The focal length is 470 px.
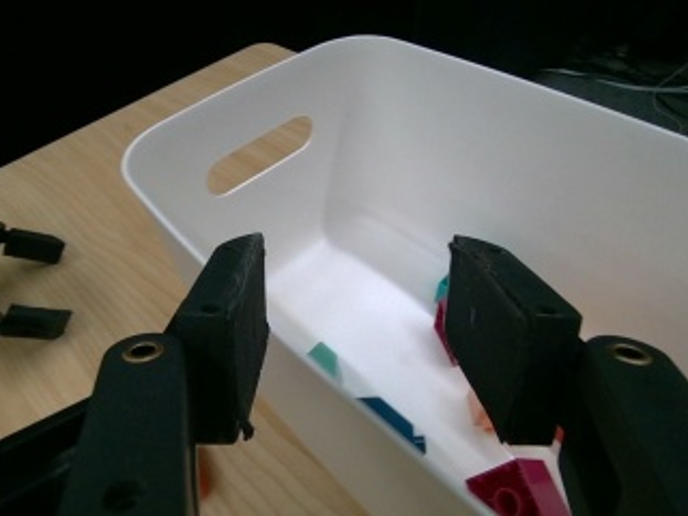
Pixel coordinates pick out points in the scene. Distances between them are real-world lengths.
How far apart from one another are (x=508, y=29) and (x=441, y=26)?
0.236 meters

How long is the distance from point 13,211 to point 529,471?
0.466 metres

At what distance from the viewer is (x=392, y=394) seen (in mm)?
284

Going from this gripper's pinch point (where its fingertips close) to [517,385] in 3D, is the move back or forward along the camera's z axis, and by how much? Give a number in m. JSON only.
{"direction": "back", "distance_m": 0.035}

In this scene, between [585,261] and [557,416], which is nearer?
[557,416]

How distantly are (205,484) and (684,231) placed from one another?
27.2 cm

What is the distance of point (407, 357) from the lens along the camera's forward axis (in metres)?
0.300

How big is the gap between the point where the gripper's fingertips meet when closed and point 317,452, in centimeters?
16.7

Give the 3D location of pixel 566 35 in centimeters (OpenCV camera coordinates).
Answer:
(81.9, -82.3, 176.2)

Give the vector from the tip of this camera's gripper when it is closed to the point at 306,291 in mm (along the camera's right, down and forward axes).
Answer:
(-30, 17, 223)

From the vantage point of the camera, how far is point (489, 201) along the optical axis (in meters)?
0.293

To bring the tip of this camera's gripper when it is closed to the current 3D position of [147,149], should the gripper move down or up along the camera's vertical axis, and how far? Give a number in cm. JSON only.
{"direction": "up", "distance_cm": 6.0}

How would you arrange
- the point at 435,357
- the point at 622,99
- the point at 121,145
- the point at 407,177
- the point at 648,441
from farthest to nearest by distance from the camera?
the point at 622,99
the point at 121,145
the point at 407,177
the point at 435,357
the point at 648,441

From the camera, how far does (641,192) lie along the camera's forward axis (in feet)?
0.737

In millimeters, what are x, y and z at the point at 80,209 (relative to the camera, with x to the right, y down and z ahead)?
(-244, -45, 418)

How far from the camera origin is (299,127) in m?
0.483

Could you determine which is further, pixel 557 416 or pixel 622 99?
pixel 622 99

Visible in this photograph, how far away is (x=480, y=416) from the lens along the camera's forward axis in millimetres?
269

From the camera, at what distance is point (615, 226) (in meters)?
0.242

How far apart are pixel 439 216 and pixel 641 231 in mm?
126

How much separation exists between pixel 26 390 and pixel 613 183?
369 millimetres

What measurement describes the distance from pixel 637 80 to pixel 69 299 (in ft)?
6.514

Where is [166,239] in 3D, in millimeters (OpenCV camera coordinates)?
(-79, -8, 203)

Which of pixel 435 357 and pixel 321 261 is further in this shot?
pixel 321 261

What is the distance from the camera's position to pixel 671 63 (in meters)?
1.778

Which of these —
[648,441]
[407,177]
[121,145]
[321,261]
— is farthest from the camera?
[121,145]

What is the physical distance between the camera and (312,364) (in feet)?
0.449
